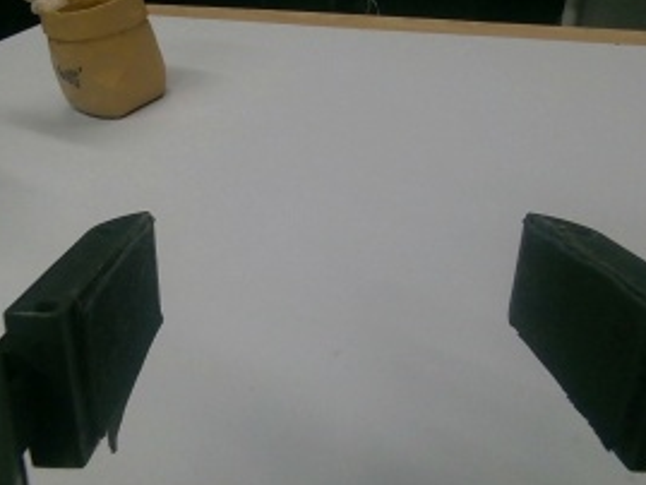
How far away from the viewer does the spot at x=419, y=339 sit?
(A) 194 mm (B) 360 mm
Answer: A
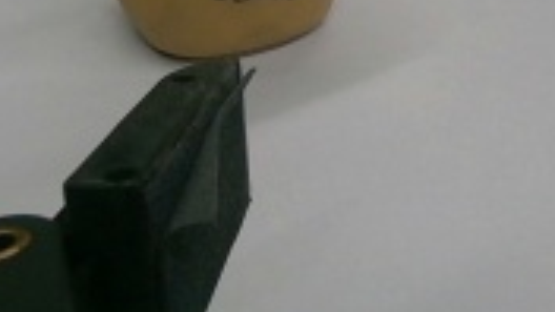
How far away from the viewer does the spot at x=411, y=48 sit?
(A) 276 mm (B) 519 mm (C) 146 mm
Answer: A
